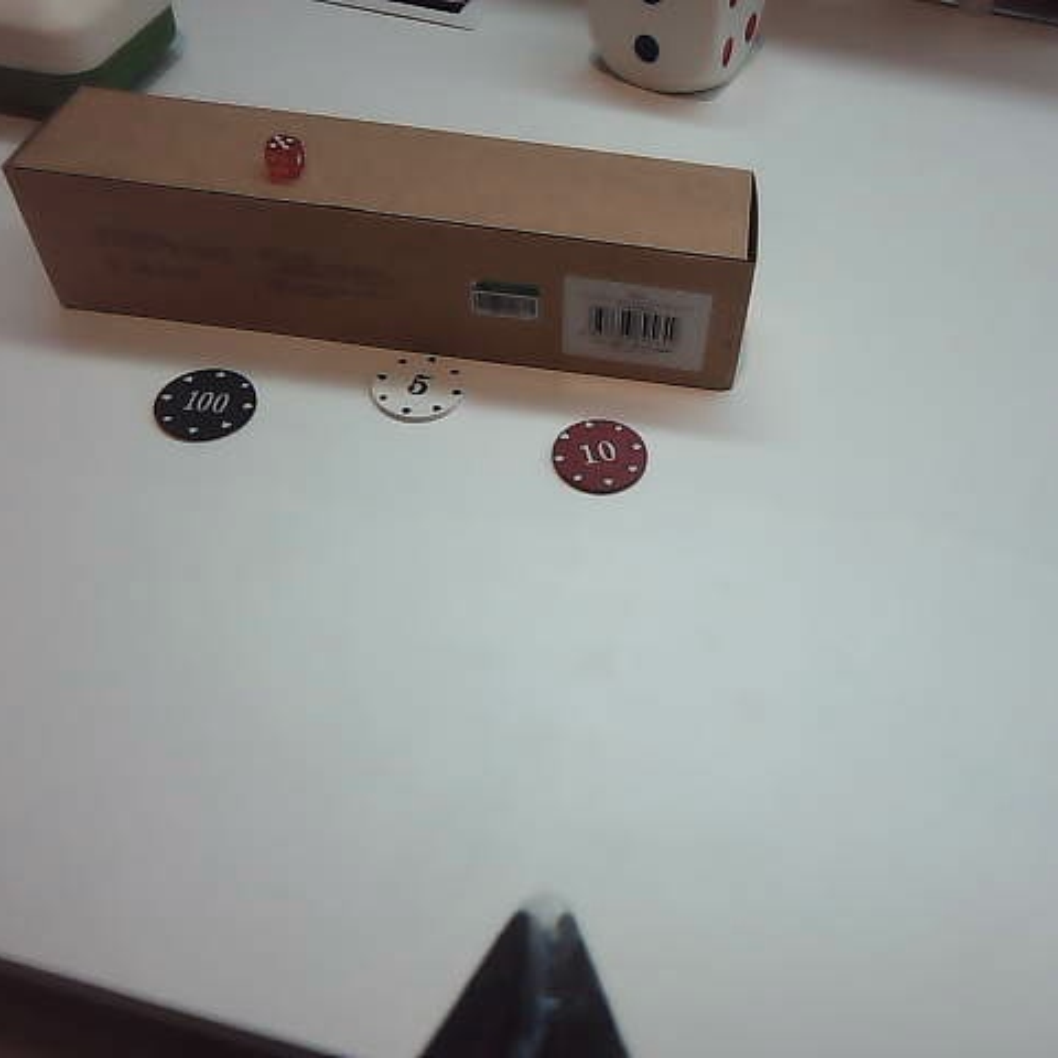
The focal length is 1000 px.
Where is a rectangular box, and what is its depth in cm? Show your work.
Location: (360, 230)
Opposite edges: (11, 189), (752, 283)
Span in pixels = √((752 − 11)² + (283 − 189)²) = 747 px
Actual span ≈ 29.2 cm
Distance = focal length × actual span / span in pixels = 1000 × 29.2 / 747 = 39.1 cm
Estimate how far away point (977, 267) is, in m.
0.51
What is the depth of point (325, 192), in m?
0.39
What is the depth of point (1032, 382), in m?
0.45
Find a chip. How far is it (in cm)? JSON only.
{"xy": [417, 386], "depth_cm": 42.0}
